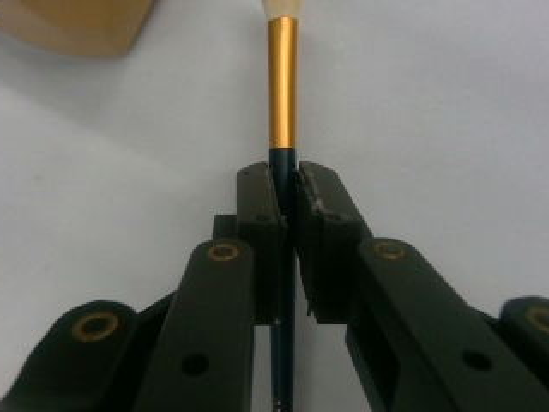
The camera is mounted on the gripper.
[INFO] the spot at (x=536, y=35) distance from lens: 0.123 meters
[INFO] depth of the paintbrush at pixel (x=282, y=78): 0.104 meters
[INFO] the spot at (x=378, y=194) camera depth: 0.121 meters
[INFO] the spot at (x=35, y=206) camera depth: 0.119 meters
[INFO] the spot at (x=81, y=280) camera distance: 0.119 meters
